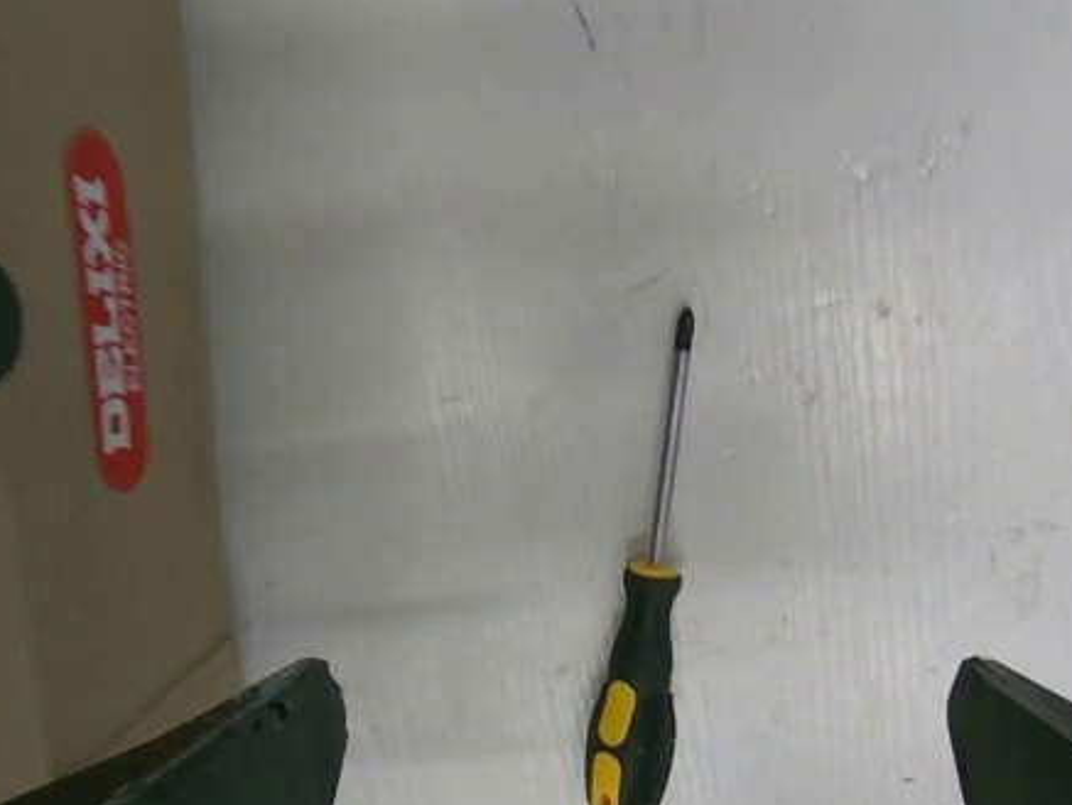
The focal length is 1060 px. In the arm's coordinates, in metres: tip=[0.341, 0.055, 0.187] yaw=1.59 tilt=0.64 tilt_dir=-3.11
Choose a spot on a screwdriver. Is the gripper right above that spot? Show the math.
Screwdriver: pixel (631, 712)
Going straight down, the gripper lands at: (658, 478)
Error right in the image ~ -0.007 m
Error up in the image ~ -0.067 m
Image right, in the arm's axes = (cos(yaw), sin(yaw)) = (cos(1.59), sin(1.59)) = (-0.019, 1.000)
Image up, in the arm's axes = (-sin(yaw), cos(yaw)) = (-1.000, -0.019)
Move = error right * image right + error up * image up = -0.007 * (-0.019, 1.000) + (-0.067) * (-1.000, -0.019) = (0.067, -0.006) m
Goal = tip + move = (0.341, 0.055) + (0.067, -0.006) = (0.408, 0.049) m
Distance to move = sqrt(0.067**2 + (-0.006)**2) = 0.067 m
Lined up (within 0.02 m)? 0.067 >= 0.02, so no
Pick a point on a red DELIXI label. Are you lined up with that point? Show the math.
Red DELIXI label: pixel (96, 192)
Going straight down, the gripper lands at: (658, 478)
Error right in the image ~ -0.119 m
Error up in the image ~ 0.073 m
Image right, in the arm's axes = (cos(yaw), sin(yaw)) = (cos(1.59), sin(1.59)) = (-0.019, 1.000)
Image up, in the arm's axes = (-sin(yaw), cos(yaw)) = (-1.000, -0.019)
Move = error right * image right + error up * image up = -0.119 * (-0.019, 1.000) + 0.073 * (-1.000, -0.019) = (-0.071, -0.120) m
Goal = tip + move = (0.341, 0.055) + (-0.071, -0.120) = (0.270, -0.065) m
Distance to move = sqrt((-0.071)**2 + (-0.120)**2) = 0.139 m
Lined up (within 0.02 m)? 0.139 >= 0.02, so no
